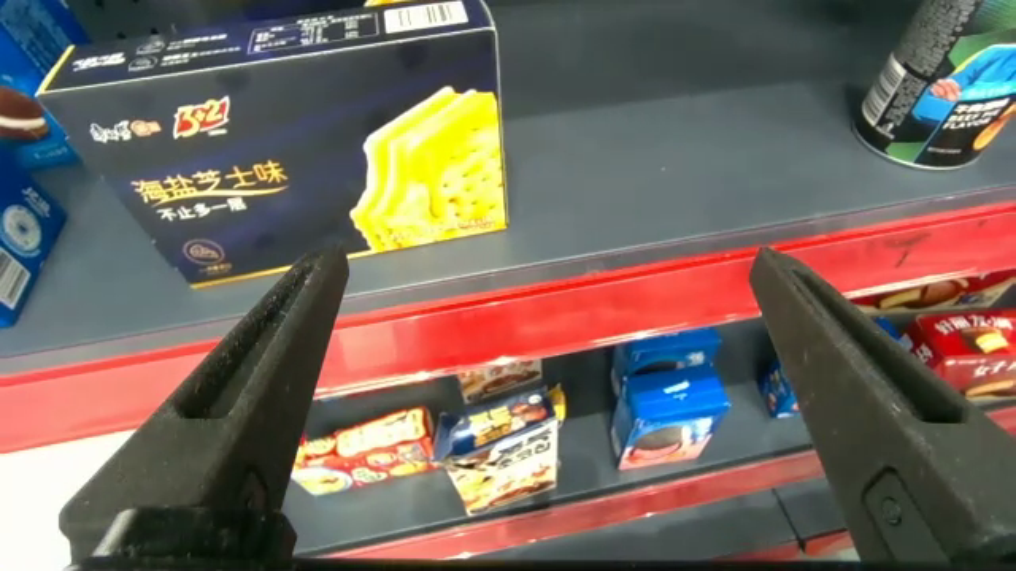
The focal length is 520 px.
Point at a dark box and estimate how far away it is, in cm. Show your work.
Position in the image: (302, 143)
Endpoints: (99, 173), (500, 107)
Size in pixels = √((500 - 99)² + (173 - 107)²) = 406 px
Physical size ≈ 16.3 cm
Depth = focal length · physical size / size in pixels = 520 · 16.3 / 406 = 20.9 cm
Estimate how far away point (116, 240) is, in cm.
28.2
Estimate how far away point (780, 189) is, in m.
0.284
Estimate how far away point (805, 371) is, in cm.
10.4
